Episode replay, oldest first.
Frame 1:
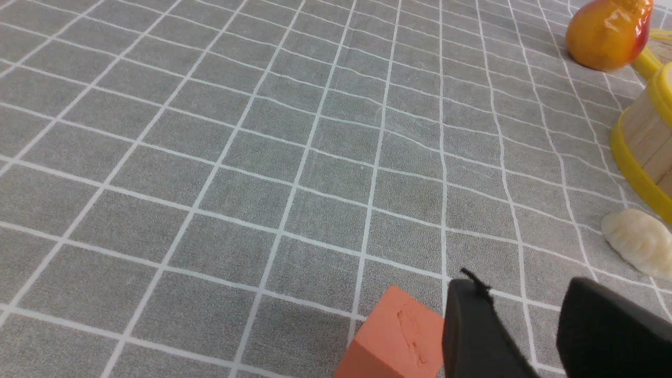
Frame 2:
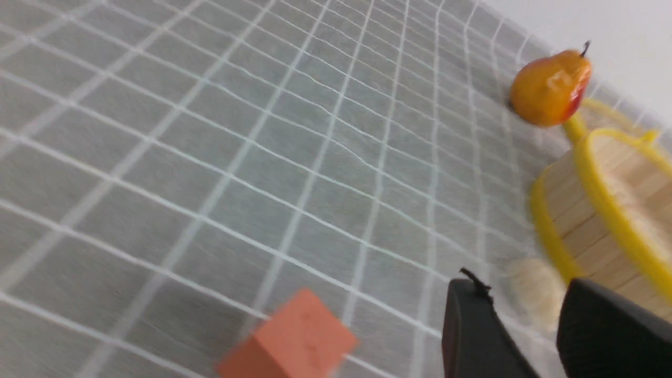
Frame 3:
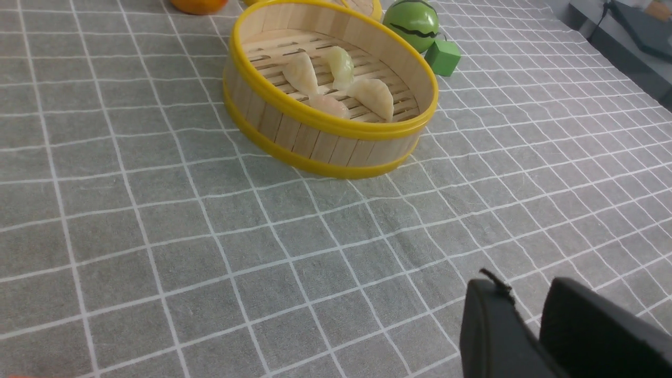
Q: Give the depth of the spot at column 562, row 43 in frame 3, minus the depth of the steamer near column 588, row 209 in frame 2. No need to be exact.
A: 52 cm
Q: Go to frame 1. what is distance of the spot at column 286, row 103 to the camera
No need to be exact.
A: ~35 cm
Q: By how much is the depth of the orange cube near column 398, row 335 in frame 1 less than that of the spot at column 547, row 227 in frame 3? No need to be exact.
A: 32 cm
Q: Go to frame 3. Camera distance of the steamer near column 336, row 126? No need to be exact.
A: ~42 cm
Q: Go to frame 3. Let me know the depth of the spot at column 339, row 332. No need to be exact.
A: ~35 cm
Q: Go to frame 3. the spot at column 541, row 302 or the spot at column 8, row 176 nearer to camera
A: the spot at column 8, row 176
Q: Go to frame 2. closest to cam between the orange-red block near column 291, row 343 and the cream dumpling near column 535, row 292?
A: the orange-red block
